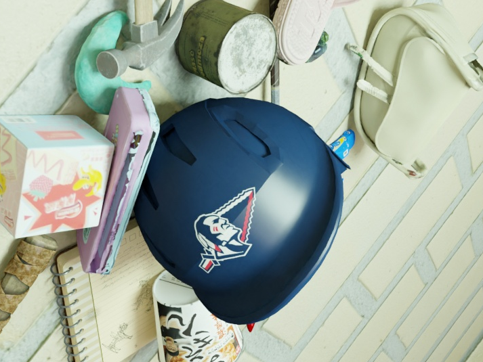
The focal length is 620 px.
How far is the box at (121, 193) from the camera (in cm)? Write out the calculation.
Endpoints: (143, 89), (93, 273)
Actual size ≈ 20.1 cm
Size in the image = √((143 − 93)² + (273 − 89)²) = 191 px
Depth = focal length × actual size / size in the image = 620 × 20.1 / 191 = 65.2 cm
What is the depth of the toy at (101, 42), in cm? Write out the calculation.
Endpoints: (117, 10), (144, 89)
Actual size ≈ 8.5 cm
Size in the image = √((144 − 117)² + (89 − 10)²) = 83 px
Depth = focal length × actual size / size in the image = 620 × 8.5 / 83 = 63.5 cm
